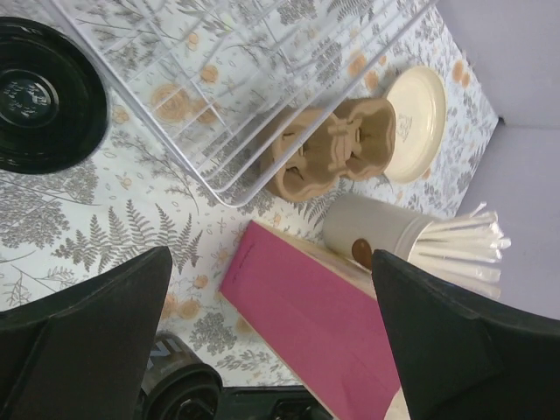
Camera distance of point [390, 41]?
Answer: ~51.9cm
Find the depth of point [215, 185].
Answer: ~41.8cm
Which has the larger distance to the camera, point [417, 377] or point [260, 290]?
Answer: point [260, 290]
Tell me if point [212, 132] is beyond 19cm from the camera.
Answer: yes
I'd like the distance from the camera to point [93, 236].
Answer: ~35.1cm
How much is the distance from point [417, 377] to point [260, 290]?
Answer: ~30.1cm
Guess how far point [397, 168] is from the lens.
Answer: ~62.0cm
